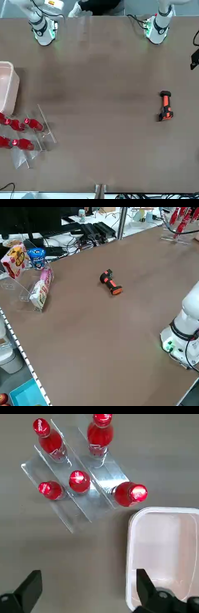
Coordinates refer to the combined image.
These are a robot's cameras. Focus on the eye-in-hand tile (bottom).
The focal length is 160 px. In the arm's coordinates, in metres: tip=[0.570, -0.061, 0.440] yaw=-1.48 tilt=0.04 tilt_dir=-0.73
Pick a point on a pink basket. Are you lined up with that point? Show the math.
Pink basket: at (130, 551)
Spot straight below the gripper: (93, 518)
Gap right in the picture ≈ 0.103 m
Gap up in the picture ≈ -0.077 m
Picture right, in the arm's axes = (cos(yaw), sin(yaw)) = (cos(-1.48), sin(-1.48)) = (0.091, -0.996)
Picture up, in the arm's axes = (-sin(yaw), cos(yaw)) = (0.996, 0.091)
Move = gap right * picture right + gap up * picture up = 0.103 * (0.091, -0.996) + (-0.077) * (0.996, 0.091) = (-0.067, -0.110) m
Target = tip + move = (0.570, -0.061) + (-0.067, -0.110) = (0.503, -0.171) m
Length of the move = sqrt((-0.067)^2 + (-0.110)^2) = 0.129 m
Lined up (within 0.02 m)? 0.129 >= 0.02, so no
